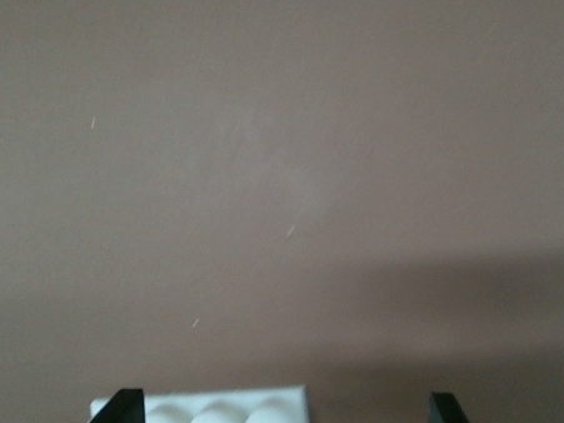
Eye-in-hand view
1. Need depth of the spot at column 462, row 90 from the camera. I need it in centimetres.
It's about 25.0 cm away.
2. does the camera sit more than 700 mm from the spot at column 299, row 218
no
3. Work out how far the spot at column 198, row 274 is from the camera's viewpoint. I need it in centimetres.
Estimated at 28.2 cm.
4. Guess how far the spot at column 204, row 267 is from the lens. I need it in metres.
Maybe 0.281 m.
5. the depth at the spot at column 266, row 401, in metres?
Close to 0.269 m.
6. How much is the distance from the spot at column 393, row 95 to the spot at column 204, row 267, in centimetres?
Approximately 14.2 cm.
